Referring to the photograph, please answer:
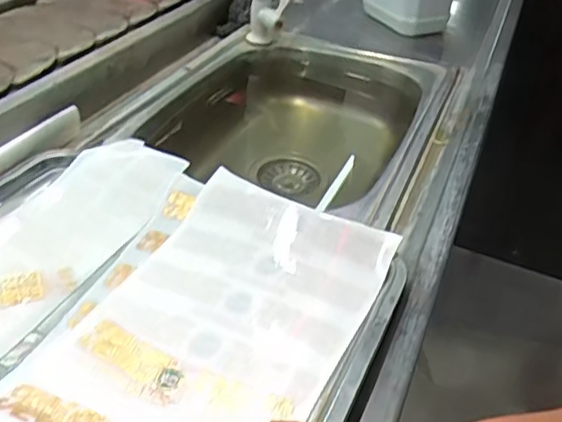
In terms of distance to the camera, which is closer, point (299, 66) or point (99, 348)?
point (99, 348)

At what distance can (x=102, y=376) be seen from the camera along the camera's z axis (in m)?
0.408

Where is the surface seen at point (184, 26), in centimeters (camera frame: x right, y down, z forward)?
(-16.1, -30.6, 100.0)

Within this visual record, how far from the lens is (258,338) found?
1.447 ft

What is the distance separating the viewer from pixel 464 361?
1202 mm

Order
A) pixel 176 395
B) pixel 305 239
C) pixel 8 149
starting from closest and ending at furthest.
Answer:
pixel 176 395
pixel 305 239
pixel 8 149

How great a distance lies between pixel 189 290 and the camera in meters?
0.477

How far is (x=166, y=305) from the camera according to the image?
1.529 feet

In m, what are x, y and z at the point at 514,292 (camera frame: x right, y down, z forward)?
(0.473, 0.166, 1.201)

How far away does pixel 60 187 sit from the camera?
57.8cm

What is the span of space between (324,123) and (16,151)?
1.479ft

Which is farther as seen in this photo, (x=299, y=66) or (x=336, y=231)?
(x=299, y=66)

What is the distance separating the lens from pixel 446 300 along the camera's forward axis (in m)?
1.211

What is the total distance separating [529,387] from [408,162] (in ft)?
2.545

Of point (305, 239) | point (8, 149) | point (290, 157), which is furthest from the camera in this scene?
point (290, 157)

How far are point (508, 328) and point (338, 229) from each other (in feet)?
2.753

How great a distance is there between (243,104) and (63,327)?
1.981 ft

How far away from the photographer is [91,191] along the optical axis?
57.7 cm

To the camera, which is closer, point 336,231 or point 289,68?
point 336,231

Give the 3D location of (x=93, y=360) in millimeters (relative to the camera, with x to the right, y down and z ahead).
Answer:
(-130, 104, 420)

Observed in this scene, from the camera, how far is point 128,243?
523mm

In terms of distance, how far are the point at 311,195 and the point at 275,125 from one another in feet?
0.740

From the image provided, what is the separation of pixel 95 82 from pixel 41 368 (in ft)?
1.540
